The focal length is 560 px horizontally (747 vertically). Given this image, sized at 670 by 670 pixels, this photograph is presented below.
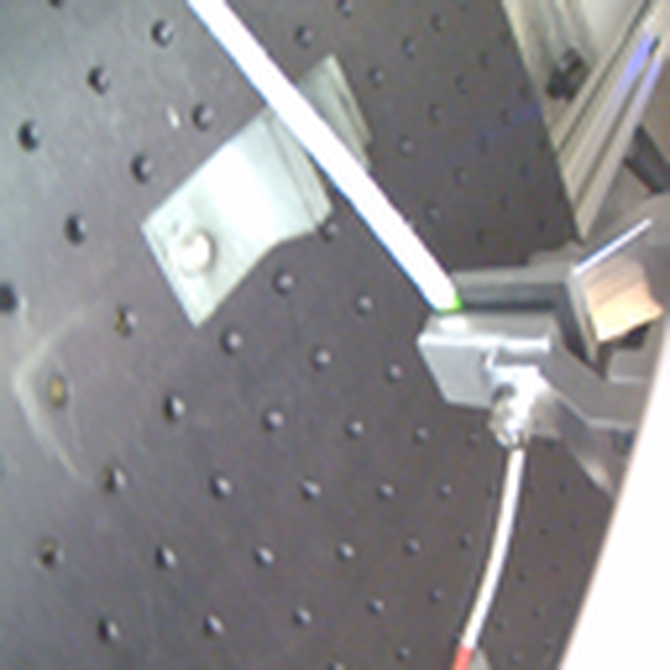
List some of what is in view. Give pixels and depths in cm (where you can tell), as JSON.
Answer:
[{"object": "cable", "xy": [327, 159]}, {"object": "aluminium bar", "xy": [604, 107], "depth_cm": 37.2}]

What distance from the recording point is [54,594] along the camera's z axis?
0.141m

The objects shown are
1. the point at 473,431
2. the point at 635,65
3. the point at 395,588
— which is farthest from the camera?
the point at 635,65

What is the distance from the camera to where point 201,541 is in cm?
16.9

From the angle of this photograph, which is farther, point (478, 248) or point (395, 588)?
point (478, 248)

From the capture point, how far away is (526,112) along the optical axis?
10.98 inches

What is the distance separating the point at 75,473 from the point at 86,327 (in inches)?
1.25

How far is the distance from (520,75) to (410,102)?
0.091 metres

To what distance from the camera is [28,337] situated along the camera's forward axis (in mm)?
139

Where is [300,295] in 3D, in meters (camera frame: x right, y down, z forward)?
(-0.011, -0.011, 0.193)

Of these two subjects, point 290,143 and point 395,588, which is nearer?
point 290,143

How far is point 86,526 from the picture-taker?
0.147 m

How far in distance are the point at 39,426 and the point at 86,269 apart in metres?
0.036

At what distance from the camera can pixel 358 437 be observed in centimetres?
20.7

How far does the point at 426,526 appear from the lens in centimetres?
22.8

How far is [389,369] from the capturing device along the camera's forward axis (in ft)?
0.722

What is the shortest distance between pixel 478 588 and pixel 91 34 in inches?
9.24

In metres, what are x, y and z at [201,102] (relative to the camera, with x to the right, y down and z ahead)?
(-0.042, -0.058, 0.171)
